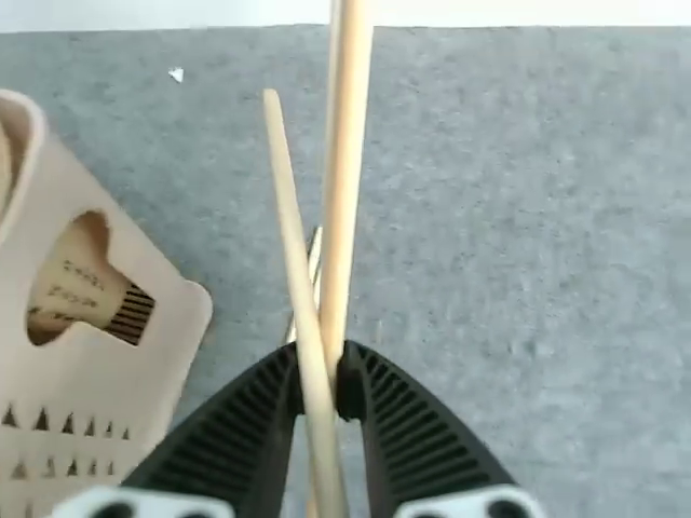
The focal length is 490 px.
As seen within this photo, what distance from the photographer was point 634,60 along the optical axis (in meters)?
0.334

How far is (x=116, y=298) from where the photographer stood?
0.191 meters

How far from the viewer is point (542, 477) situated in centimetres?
23.6

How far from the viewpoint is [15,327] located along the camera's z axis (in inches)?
5.54

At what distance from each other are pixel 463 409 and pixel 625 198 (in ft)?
0.532

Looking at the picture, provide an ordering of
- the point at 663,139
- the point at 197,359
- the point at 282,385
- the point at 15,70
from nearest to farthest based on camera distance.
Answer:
the point at 282,385 < the point at 197,359 < the point at 663,139 < the point at 15,70

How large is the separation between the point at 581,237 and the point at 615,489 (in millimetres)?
133

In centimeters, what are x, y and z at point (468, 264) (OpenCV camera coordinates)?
(6.3, 0.3, 28.1)

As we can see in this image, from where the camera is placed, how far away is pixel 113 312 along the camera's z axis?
19.2 centimetres

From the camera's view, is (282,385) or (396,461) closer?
(396,461)

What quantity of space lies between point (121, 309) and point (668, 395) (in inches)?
10.35

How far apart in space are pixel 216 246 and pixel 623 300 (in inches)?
9.23

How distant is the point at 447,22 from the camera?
34.5cm

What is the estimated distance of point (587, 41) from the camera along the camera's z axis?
13.47 inches

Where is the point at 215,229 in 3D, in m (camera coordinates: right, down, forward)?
(-0.088, -0.018, 0.298)

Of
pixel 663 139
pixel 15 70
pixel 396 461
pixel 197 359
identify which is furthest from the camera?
pixel 15 70

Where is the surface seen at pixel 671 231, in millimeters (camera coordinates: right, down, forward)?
(181, -16, 284)

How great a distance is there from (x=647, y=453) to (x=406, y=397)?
19.9 cm

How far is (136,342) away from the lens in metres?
0.211

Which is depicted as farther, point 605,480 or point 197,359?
point 197,359

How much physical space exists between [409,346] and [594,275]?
0.112 m

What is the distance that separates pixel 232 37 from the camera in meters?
0.357

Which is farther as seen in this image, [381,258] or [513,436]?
[381,258]
